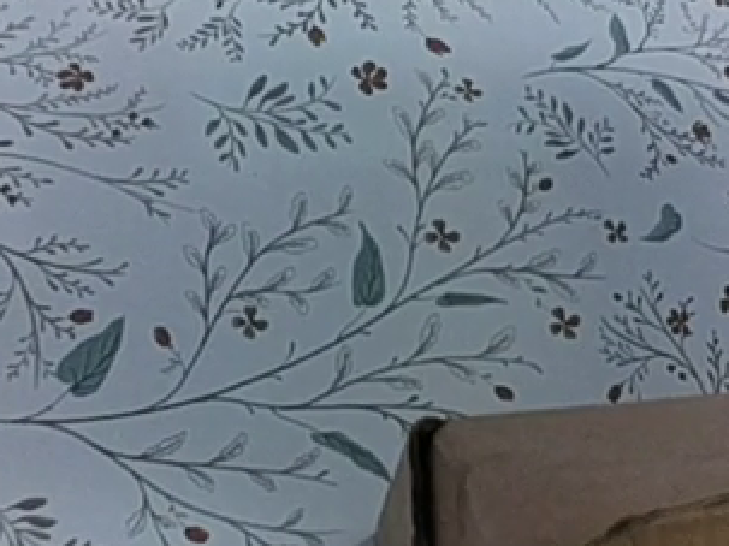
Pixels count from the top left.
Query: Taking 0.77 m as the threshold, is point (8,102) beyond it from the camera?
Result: No
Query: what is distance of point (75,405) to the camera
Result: 0.278 m
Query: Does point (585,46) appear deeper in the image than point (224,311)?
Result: Yes
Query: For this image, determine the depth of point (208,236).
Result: 0.312 m
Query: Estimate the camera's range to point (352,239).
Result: 0.325 m
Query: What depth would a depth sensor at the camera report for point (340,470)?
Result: 0.291 m
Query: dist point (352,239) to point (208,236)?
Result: 0.057 m
